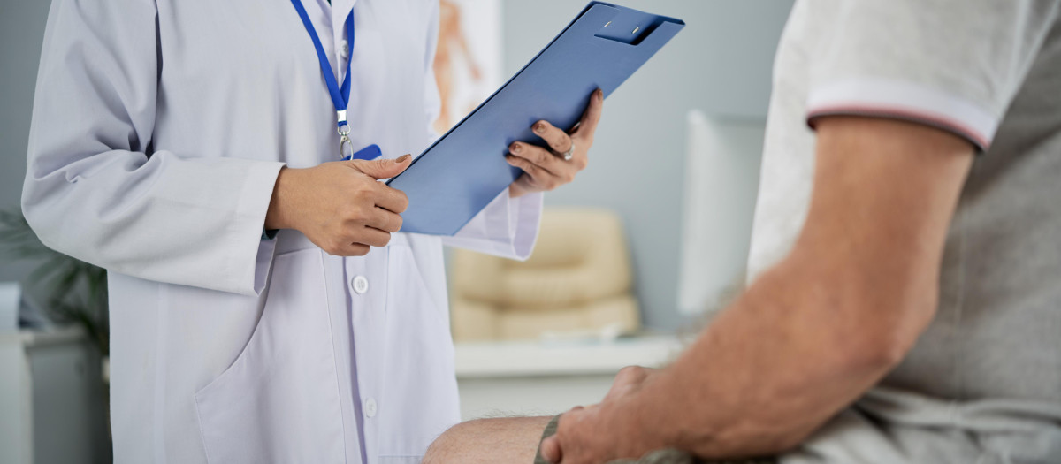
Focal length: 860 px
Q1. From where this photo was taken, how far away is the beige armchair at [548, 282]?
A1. 211.6 centimetres.

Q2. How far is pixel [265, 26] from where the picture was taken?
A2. 66.2 centimetres.

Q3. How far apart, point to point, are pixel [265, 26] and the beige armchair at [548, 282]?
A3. 150.1 centimetres.

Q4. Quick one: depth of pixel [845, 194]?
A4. 36.0 centimetres.

